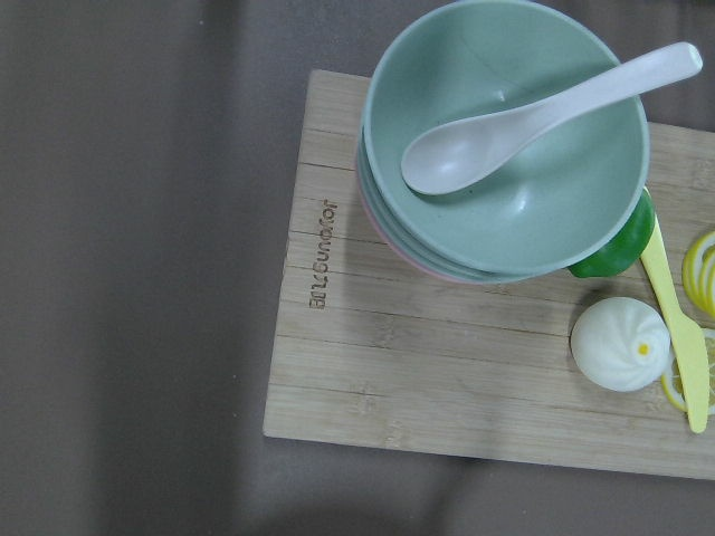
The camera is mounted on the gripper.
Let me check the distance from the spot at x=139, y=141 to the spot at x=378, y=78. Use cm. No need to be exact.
About 18 centimetres, straight-line.

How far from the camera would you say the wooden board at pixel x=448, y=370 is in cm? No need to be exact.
About 34 centimetres.

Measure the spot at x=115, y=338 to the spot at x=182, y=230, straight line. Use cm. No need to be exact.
I get 8 centimetres.

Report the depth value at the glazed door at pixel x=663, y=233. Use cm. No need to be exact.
This photo doesn't show any glazed door.

